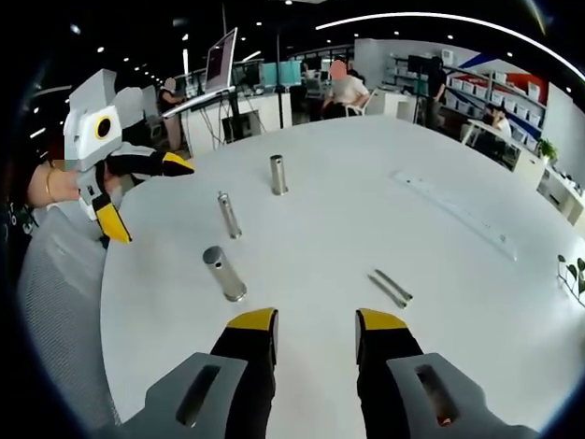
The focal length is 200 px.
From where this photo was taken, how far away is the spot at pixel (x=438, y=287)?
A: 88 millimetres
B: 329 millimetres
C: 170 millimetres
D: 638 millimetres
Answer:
C
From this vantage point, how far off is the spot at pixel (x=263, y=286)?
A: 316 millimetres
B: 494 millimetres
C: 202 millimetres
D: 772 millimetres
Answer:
C
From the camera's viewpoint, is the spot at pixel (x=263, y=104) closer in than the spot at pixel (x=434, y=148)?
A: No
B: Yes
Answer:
A
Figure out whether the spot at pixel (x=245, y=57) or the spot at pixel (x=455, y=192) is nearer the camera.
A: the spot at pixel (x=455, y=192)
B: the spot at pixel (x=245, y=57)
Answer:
A
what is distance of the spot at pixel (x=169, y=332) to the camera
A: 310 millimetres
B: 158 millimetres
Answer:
B
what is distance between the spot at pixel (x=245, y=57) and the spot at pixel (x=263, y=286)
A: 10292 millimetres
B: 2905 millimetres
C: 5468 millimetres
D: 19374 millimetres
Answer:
C
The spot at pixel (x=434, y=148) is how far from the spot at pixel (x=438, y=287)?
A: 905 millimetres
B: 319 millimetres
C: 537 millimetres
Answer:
C
